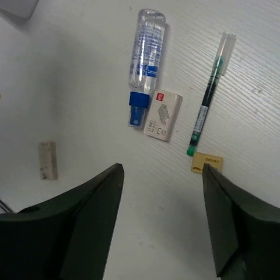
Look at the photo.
Whats the length of the white eraser @ 47,161
Answer in millimetres. No need to be exact. -> 52
What would you say the width of the white eraser @ 47,161 is (millimetres)? No need to be exact. -> 22
Please tell me whether the white eraser @ 47,161 or the green pen @ 208,99 is farther from the camera. -> white eraser
